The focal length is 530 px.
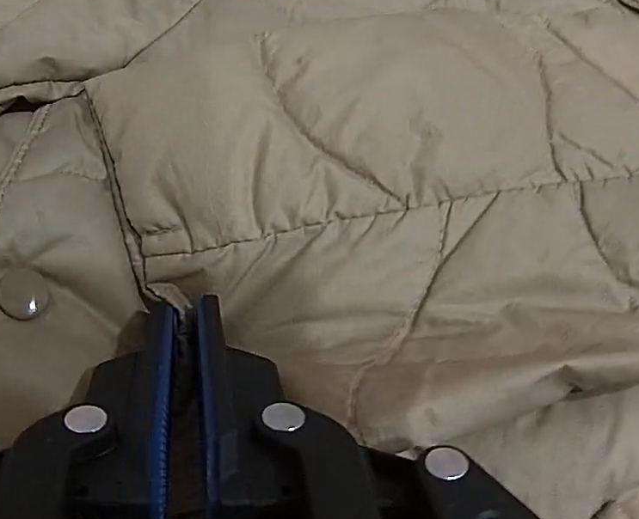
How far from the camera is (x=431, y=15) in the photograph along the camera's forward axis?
192 millimetres

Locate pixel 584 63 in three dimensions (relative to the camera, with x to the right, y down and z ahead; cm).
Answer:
(11.9, -7.6, 19.7)

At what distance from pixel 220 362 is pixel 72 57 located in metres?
0.114

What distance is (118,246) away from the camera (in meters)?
0.123

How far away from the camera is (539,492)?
0.108m

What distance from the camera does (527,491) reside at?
0.108m

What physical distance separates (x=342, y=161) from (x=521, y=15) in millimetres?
139

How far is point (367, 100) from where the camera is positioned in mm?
155

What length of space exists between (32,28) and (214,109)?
71 mm

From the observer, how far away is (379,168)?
146 mm

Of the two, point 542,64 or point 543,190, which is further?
point 542,64

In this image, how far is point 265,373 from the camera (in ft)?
0.306

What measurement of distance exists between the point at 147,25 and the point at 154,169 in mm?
69

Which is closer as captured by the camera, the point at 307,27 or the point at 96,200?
the point at 96,200

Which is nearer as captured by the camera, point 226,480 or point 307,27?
point 226,480

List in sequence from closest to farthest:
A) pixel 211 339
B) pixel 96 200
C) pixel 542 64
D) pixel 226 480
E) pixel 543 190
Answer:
pixel 226 480
pixel 211 339
pixel 96 200
pixel 543 190
pixel 542 64

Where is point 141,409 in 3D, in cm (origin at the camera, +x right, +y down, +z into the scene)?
(-2.7, 2.4, 7.8)

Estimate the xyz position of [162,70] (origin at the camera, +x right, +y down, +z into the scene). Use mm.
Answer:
(-46, -57, 147)

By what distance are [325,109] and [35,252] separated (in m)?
0.090

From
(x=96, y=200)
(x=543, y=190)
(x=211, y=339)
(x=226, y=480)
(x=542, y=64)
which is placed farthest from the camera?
(x=542, y=64)

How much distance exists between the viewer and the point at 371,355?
0.122 m

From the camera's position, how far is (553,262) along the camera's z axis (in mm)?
143

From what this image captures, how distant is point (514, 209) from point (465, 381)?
59 mm
